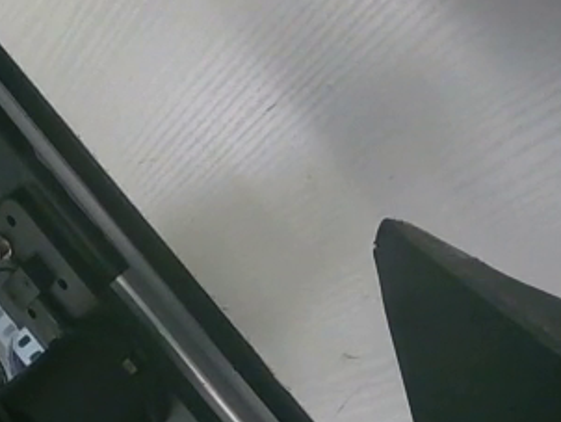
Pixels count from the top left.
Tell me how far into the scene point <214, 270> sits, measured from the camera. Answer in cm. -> 30.4cm
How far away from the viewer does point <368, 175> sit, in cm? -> 24.5cm
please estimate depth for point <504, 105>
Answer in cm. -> 21.3cm
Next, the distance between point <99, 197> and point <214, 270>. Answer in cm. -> 6.5cm
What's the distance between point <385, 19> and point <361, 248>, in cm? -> 8.3cm
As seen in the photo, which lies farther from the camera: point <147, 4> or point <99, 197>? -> point <99, 197>
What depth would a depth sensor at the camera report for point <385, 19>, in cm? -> 21.7cm
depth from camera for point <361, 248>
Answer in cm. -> 26.2cm
